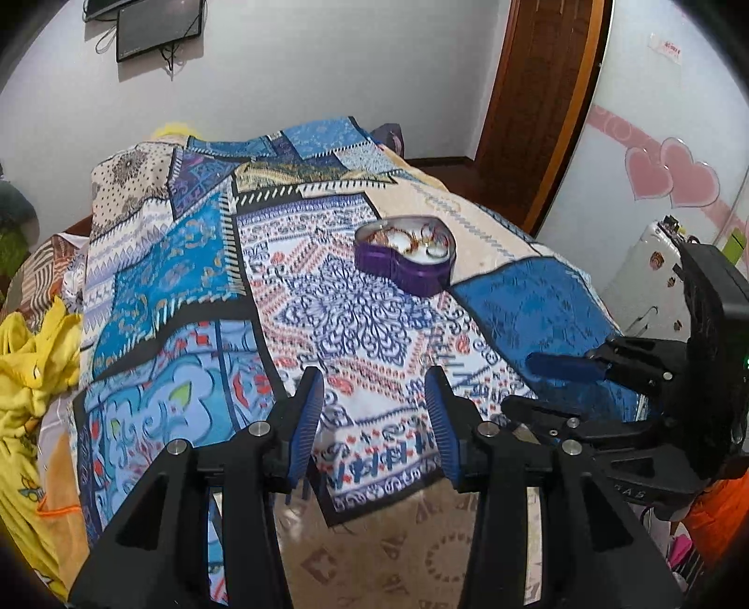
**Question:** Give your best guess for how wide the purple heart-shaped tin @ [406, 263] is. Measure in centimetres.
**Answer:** 9.4 cm.

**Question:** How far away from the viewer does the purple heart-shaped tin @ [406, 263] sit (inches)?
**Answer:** 9.4 in.

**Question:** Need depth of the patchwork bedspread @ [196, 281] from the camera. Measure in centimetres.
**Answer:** 22.7 cm.

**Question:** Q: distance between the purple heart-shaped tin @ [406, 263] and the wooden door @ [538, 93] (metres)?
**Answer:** 1.949 m.

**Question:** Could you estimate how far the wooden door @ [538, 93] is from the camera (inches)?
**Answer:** 49.7 in.

